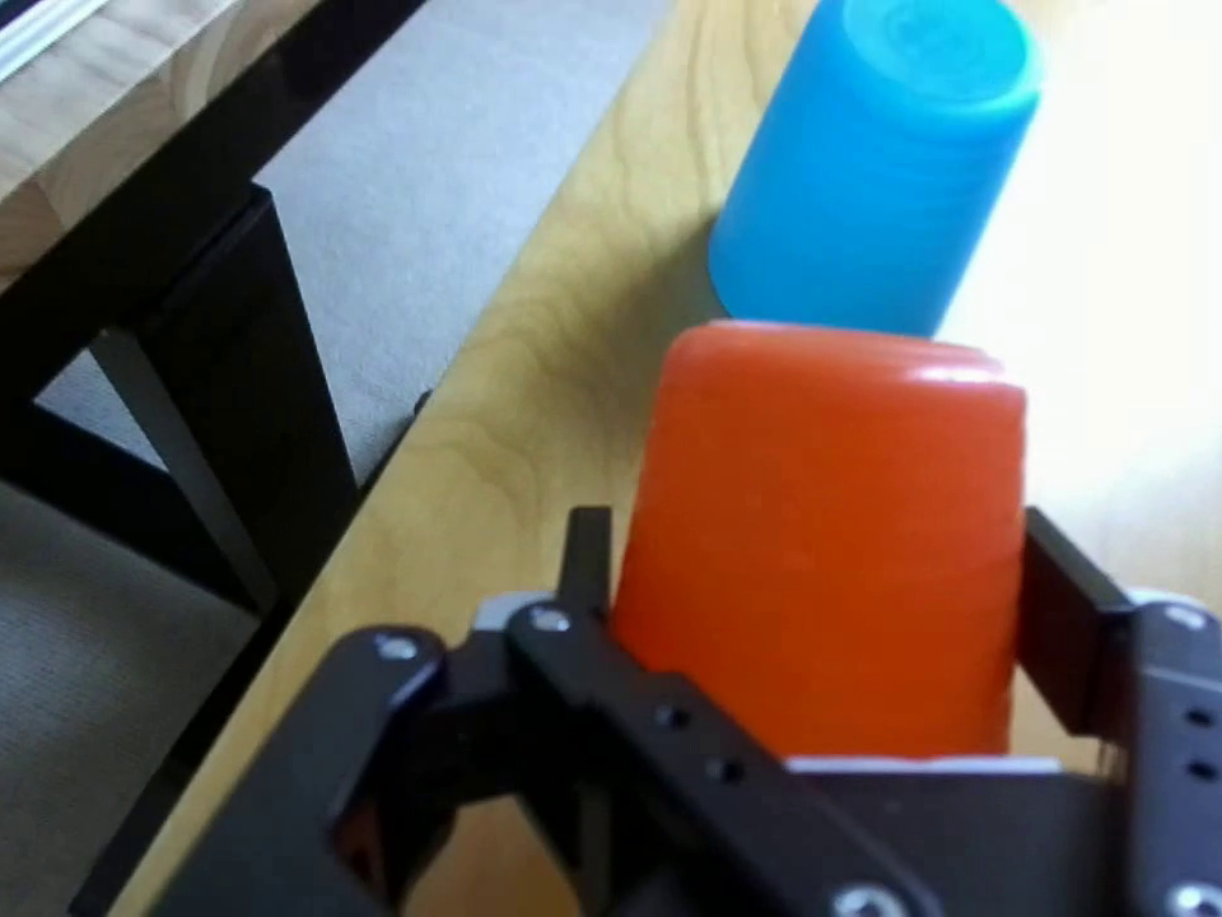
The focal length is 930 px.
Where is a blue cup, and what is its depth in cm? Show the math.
Position in the image: (875, 191)
Opposite edges: (767, 113), (991, 214)
Apparent span = √((991 - 767)² + (214 - 113)²) = 246 px
Actual span ≈ 6.1 cm
Depth = focal length · actual span / apparent span = 930 · 6.1 / 246 = 23.1 cm
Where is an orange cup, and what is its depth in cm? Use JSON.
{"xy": [836, 496], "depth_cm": 13.4}
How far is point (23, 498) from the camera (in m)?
1.009
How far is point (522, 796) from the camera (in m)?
0.121
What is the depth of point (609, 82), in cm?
143.4
